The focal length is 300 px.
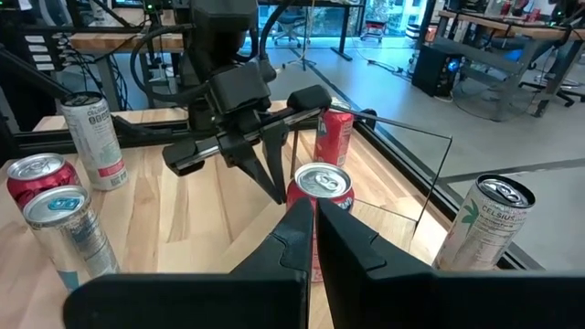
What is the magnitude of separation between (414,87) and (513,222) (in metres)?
3.763

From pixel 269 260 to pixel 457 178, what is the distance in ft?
7.674

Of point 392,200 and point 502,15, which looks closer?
point 392,200

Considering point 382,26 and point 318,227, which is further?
point 382,26

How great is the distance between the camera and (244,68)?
260 millimetres

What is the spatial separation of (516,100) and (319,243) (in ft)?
13.377

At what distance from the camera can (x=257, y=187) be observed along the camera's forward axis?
0.533 metres

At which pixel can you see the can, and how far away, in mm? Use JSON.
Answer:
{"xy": [320, 187], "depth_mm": 271}

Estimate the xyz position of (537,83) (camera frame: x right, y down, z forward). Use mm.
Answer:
(2600, -838, 3097)

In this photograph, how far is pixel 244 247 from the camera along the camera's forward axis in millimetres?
363

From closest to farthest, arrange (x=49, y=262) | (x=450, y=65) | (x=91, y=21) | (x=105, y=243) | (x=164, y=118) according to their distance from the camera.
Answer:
1. (x=105, y=243)
2. (x=49, y=262)
3. (x=164, y=118)
4. (x=91, y=21)
5. (x=450, y=65)

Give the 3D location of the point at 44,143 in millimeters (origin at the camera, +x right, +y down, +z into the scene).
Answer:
(-493, -40, 597)

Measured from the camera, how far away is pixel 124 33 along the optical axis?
151.8 centimetres

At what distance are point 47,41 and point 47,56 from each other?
0.074 metres

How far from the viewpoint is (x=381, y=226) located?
16.13 inches

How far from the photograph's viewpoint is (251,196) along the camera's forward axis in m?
0.510

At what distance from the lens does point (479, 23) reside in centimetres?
303.9

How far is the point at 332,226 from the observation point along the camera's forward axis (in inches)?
3.19
